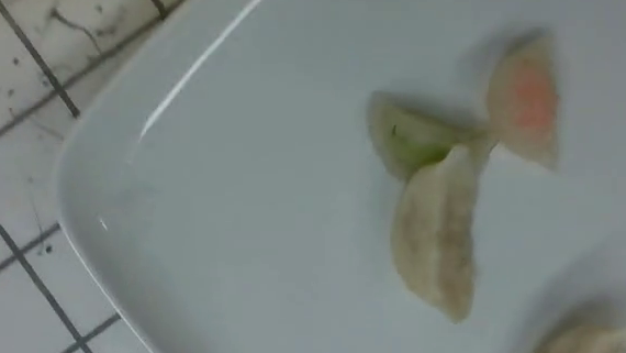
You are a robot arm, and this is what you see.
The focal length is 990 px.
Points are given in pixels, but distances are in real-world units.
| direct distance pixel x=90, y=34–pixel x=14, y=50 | 28mm |
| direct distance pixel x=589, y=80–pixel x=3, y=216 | 220mm |
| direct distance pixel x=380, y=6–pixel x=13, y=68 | 135mm |
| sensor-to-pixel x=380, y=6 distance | 361mm |
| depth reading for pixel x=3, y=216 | 358mm |
